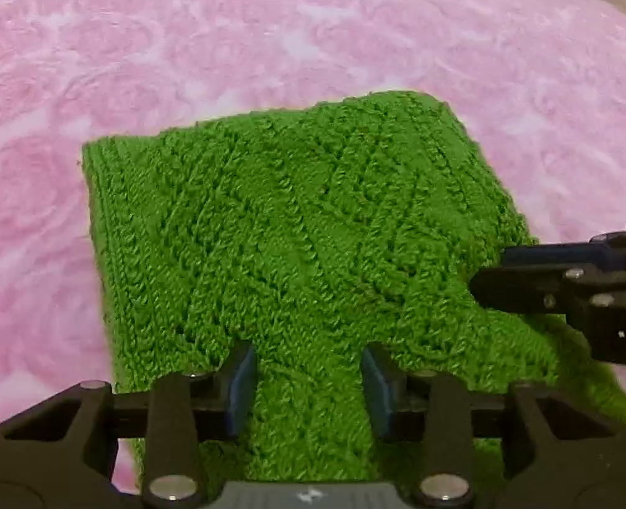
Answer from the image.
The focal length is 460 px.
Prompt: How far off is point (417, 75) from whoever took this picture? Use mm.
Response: Close to 426 millimeters.

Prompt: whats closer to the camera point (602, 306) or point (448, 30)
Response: Point (602, 306) is nearer.

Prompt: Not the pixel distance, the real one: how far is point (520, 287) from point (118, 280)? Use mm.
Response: I'd say 150 millimeters.

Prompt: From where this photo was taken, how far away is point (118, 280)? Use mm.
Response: Point (118, 280) sits about 158 millimeters away.

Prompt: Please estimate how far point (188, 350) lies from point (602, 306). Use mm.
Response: Approximately 134 millimeters.

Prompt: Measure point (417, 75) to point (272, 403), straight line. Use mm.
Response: Just about 380 millimeters.

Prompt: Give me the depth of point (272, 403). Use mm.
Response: Around 141 millimeters.

